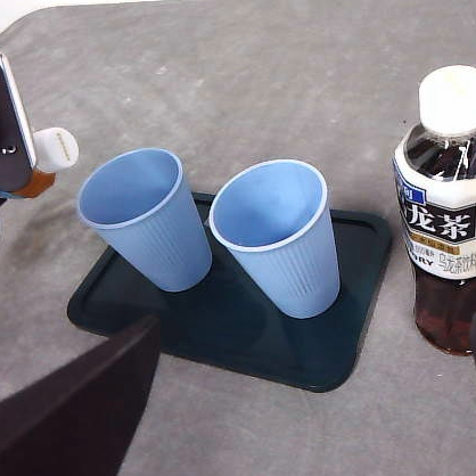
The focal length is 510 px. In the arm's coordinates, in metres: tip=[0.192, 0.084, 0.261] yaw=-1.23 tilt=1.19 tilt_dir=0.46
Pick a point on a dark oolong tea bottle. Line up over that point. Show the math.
Dark oolong tea bottle: pixel (454, 211)
Where the gripper would land: below the picture
Error right in the picture ≈ 0.046 m
Error up in the picture ≈ 0.108 m
Picture right, in the arm's axes = (cos(yaw), sin(yaw)) = (cos(-1.23), sin(-1.23)) = (0.334, -0.942)
Picture up, in the arm's axes = (-sin(yaw), cos(yaw)) = (0.942, 0.334)
Move = error right × picture right + error up × picture up = 0.046 × (0.334, -0.942) + 0.108 × (0.942, 0.334) = (0.117, -0.007) m
Goal = tip + move = (0.192, 0.084) + (0.117, -0.007) = (0.309, 0.077) m
Distance to move = √(0.117² + (-0.007)²) = 0.117 m
Lined up before moving (within 0.02 m)? 0.117 ≥ 0.02, so no
